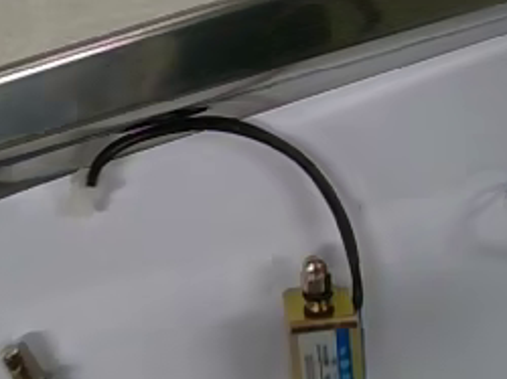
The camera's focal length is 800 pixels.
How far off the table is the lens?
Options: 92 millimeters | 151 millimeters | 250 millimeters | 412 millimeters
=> 151 millimeters
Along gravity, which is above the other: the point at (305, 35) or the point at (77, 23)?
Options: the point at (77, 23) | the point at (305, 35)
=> the point at (305, 35)
